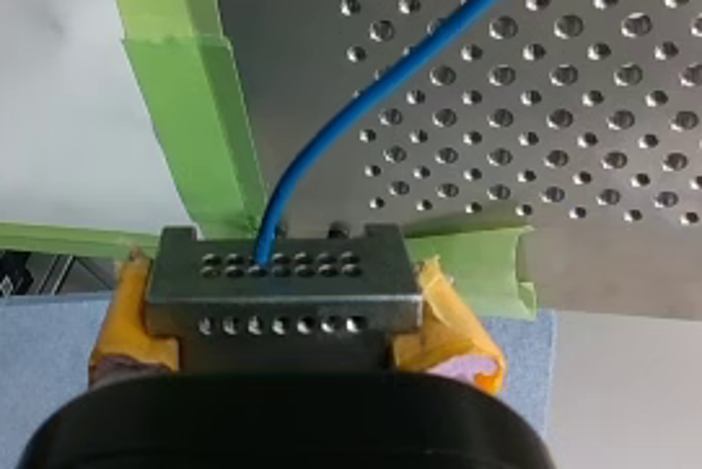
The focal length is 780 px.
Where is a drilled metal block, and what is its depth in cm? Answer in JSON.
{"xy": [335, 288], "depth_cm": 11.7}
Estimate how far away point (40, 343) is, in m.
0.442
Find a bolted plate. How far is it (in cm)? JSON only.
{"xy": [604, 123], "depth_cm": 28.0}
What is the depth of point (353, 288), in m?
0.117
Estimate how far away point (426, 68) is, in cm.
28.1
